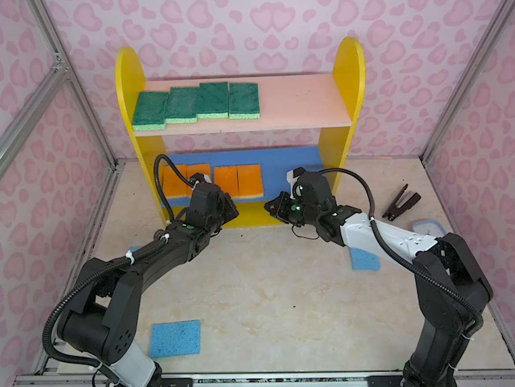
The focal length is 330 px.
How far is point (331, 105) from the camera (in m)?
0.782
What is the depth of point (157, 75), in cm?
101.0
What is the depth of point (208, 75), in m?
1.005
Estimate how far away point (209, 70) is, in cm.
99.9
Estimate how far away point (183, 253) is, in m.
0.635
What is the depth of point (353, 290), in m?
0.914
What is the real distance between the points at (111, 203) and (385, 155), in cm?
101.5
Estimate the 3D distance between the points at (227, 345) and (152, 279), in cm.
37.2
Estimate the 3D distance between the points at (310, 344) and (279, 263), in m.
0.229
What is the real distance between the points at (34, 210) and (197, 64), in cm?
60.3
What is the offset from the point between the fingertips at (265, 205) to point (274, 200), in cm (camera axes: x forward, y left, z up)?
-3.3, -2.2, 1.3
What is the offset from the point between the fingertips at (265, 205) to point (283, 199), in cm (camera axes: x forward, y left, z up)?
-10.2, -3.9, 2.1
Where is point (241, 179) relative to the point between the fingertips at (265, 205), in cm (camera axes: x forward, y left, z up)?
5.7, 6.7, 7.2
